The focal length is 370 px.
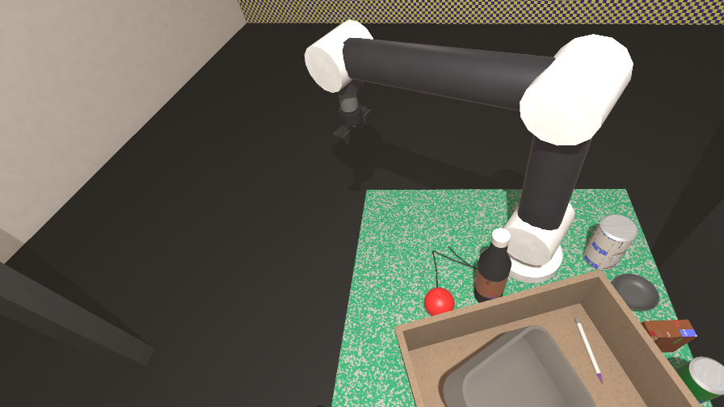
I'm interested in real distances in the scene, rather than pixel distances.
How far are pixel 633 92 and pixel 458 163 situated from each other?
122.1cm

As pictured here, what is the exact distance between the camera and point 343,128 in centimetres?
92.9

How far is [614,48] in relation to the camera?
0.50 meters

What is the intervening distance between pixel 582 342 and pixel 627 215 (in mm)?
356

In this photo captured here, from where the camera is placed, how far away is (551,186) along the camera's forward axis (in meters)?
0.62

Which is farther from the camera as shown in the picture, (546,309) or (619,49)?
(546,309)

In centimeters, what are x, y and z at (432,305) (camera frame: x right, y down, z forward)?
(14.7, 21.2, 77.1)

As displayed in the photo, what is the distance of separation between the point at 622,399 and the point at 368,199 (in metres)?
0.69

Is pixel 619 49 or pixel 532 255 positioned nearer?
pixel 619 49

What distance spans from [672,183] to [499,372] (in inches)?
73.16

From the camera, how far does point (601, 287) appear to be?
68.6 cm

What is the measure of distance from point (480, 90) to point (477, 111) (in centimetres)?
197.1

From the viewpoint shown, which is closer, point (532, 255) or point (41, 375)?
point (532, 255)

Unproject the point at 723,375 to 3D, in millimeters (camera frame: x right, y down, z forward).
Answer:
(535, 254, 550)

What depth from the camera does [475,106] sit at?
8.064 ft

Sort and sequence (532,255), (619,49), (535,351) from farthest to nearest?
1. (532,255)
2. (535,351)
3. (619,49)

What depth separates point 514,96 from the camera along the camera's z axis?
1.810 feet

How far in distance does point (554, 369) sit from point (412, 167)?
5.457 feet

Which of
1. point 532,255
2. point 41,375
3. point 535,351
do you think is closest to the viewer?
point 535,351

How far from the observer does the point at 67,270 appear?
2.13 m

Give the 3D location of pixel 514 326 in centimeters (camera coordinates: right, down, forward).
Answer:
(31.4, 25.4, 76.7)

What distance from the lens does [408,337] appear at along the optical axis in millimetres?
712

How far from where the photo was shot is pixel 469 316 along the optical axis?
27.37 inches
